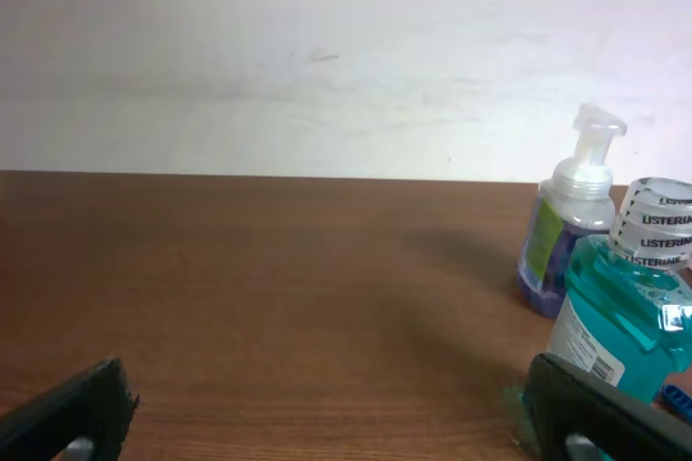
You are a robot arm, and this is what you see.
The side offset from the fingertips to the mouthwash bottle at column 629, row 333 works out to 14.6 cm right.
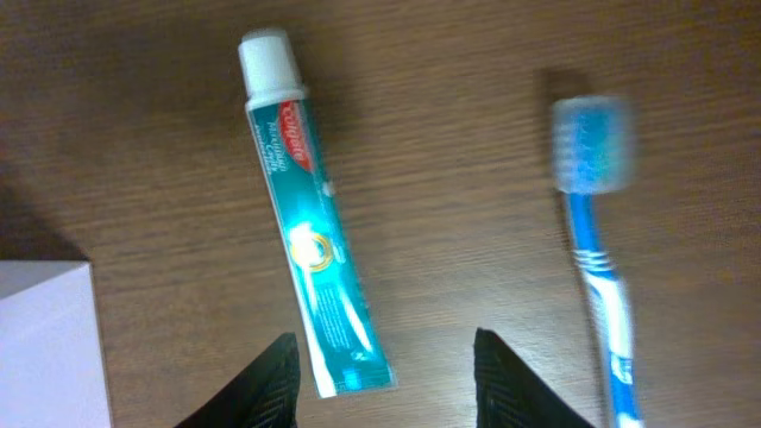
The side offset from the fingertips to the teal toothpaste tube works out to 1.1 cm left.
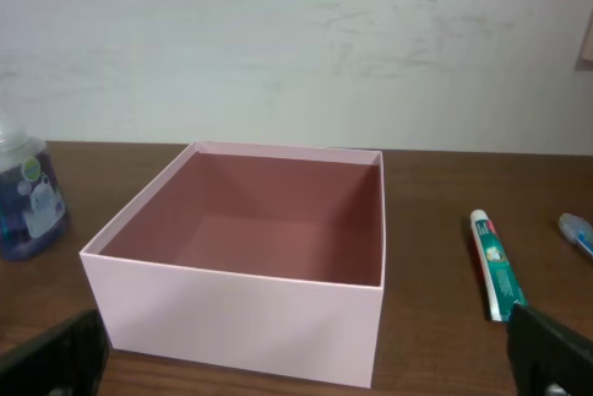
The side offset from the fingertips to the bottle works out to 26.5 cm left.
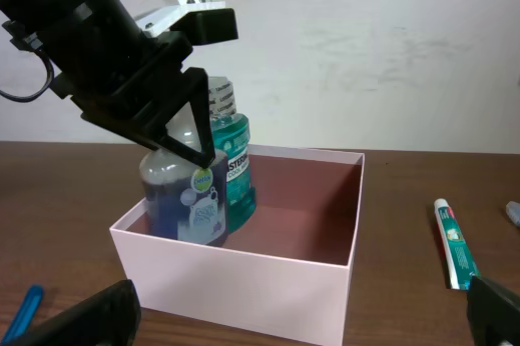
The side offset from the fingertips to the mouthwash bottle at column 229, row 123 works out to 7.1 cm left.
